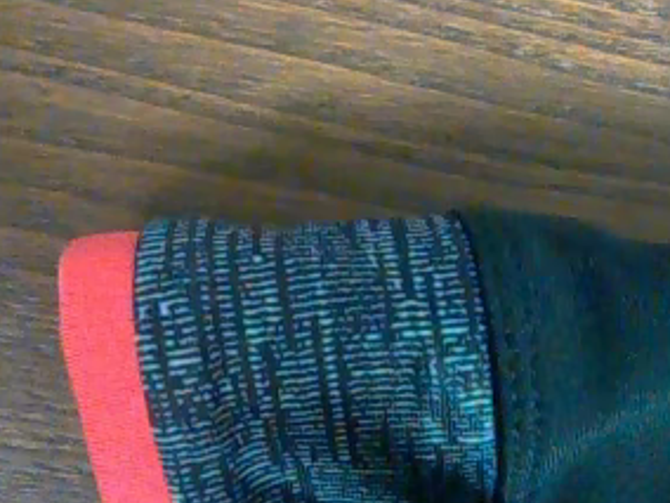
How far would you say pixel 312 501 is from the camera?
8.6 cm

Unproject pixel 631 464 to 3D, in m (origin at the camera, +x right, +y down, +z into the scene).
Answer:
(0.041, 0.029, 0.100)

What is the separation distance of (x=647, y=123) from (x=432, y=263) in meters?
0.052

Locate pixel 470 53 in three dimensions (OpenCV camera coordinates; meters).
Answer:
(0.020, -0.029, 0.112)

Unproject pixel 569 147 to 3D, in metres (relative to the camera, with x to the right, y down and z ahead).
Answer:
(0.035, -0.016, 0.113)

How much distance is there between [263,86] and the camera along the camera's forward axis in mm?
109

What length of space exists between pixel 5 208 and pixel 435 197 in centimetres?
5.7

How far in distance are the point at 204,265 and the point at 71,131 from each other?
0.036 meters

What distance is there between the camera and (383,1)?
0.112 m

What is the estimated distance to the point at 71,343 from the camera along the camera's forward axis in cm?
8.4

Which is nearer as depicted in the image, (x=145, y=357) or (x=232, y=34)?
(x=145, y=357)

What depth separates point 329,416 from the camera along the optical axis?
8.4 centimetres

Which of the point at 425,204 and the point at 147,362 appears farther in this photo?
the point at 425,204

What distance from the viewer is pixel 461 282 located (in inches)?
3.33

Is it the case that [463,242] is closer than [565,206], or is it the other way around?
[463,242]

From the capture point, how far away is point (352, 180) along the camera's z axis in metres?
0.110

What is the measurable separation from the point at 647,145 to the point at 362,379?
0.062m

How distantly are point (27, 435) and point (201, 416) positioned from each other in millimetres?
34

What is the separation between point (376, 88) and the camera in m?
0.111

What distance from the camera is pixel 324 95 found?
4.33 inches

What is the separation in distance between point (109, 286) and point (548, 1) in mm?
76
